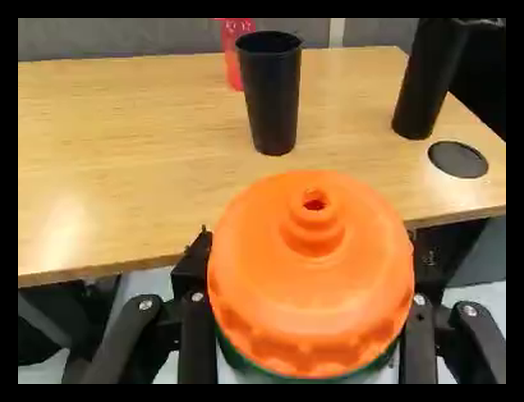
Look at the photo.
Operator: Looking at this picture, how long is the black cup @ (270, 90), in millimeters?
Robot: approximately 177 millimeters
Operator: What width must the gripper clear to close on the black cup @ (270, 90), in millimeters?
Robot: approximately 77 millimeters
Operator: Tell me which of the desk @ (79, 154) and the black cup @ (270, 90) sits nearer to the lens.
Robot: the black cup
